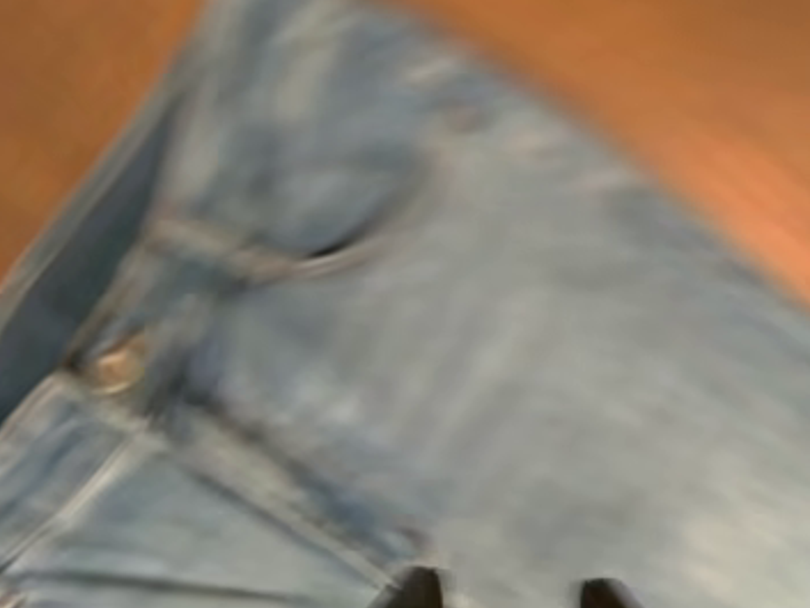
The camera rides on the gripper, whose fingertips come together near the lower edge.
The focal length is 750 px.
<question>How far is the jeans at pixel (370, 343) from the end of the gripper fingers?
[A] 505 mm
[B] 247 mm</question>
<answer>B</answer>
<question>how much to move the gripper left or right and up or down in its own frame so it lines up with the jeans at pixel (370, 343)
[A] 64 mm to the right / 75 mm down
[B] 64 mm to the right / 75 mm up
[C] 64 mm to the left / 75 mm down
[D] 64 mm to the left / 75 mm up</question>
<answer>C</answer>
